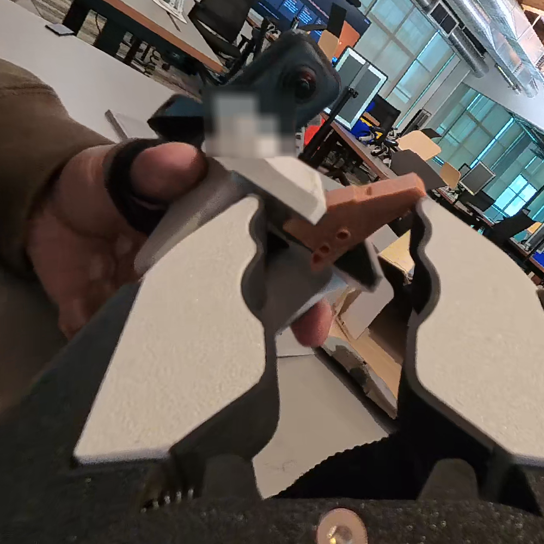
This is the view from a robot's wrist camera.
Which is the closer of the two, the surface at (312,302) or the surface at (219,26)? surface at (312,302)
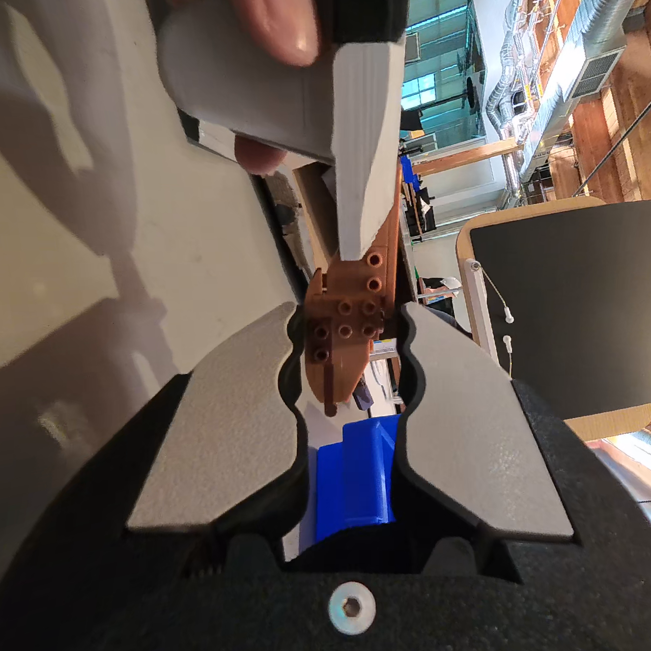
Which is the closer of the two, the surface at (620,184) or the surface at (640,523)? surface at (640,523)
